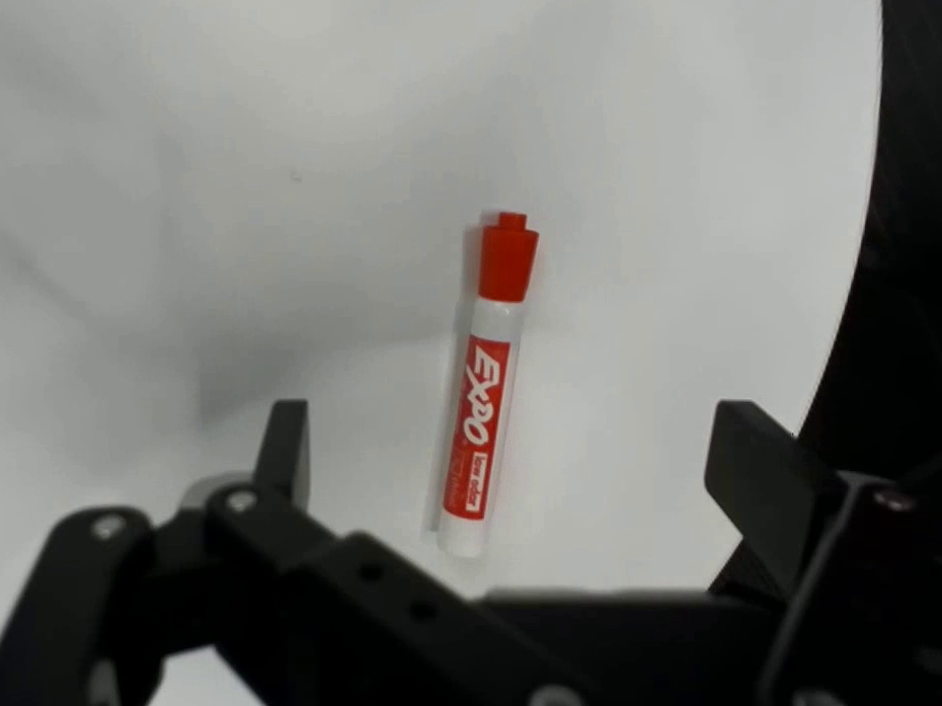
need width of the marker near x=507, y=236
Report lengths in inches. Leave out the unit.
0.7
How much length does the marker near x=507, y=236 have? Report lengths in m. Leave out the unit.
0.126
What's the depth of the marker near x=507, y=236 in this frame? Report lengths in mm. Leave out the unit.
241
